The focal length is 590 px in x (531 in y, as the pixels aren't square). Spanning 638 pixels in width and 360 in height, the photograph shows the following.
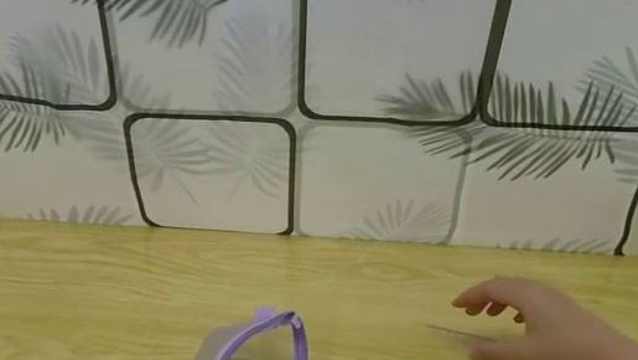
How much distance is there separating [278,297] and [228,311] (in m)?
0.06

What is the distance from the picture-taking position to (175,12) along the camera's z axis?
1.869ft

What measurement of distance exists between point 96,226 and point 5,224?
0.11 meters

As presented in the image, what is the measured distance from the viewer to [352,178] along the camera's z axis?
0.69 m

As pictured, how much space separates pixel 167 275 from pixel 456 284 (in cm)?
32.6

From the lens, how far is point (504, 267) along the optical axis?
732 millimetres

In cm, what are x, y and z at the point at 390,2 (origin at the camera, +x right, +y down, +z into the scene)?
(6.9, -19.0, 56.5)

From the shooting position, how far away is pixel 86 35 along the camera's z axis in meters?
0.59

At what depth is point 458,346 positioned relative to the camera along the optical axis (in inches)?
23.88

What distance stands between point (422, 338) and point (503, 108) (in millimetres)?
276

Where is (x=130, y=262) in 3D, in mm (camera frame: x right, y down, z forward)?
(-219, 106, 690)

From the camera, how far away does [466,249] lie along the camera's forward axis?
29.59 inches

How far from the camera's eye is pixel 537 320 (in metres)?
0.51

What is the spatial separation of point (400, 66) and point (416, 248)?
0.27m

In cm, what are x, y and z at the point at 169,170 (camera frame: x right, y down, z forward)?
(-17.4, -1.3, 68.6)

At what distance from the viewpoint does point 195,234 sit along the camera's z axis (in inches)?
29.41

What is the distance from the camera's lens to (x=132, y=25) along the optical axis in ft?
1.90
